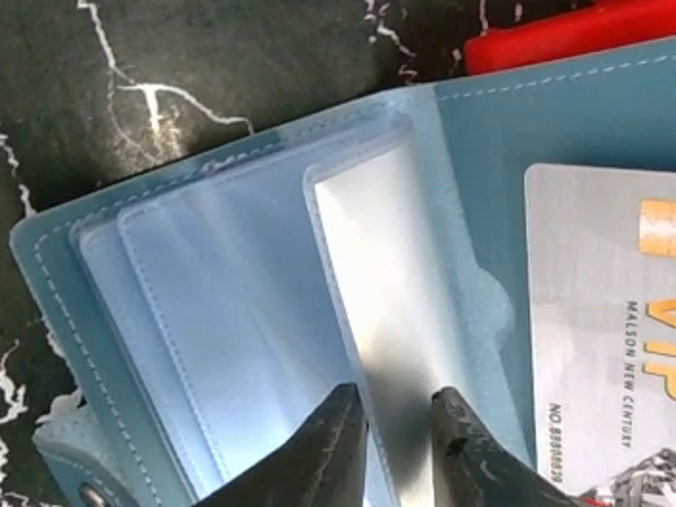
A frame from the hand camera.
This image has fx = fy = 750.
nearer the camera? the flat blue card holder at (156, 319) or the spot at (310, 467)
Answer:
the spot at (310, 467)
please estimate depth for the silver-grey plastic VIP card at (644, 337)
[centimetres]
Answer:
roughly 14.2 cm
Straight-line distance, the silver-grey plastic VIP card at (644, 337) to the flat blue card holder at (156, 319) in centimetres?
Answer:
roughly 9.7 cm
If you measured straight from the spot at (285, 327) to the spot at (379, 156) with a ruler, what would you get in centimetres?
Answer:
roughly 4.6 cm
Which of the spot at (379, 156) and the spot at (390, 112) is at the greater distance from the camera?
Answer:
the spot at (390, 112)
